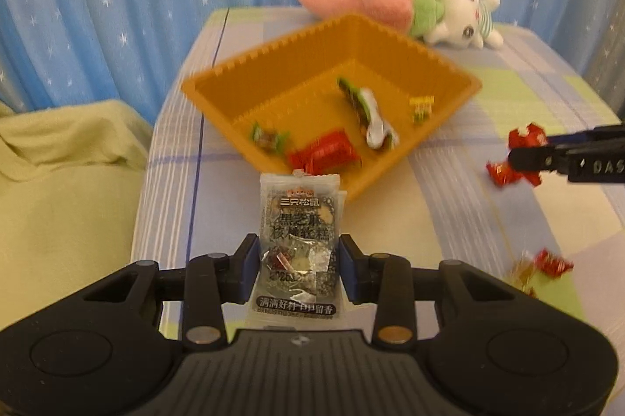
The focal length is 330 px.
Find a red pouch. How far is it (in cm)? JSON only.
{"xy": [324, 156], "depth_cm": 30.4}
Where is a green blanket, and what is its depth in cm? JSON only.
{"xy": [45, 192], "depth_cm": 71.3}
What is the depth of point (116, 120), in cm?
70.1
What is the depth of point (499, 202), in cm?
30.2
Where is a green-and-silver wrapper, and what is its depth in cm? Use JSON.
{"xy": [370, 113], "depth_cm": 34.8}
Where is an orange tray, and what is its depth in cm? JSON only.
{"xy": [352, 29], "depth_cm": 42.8}
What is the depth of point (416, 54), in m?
0.380
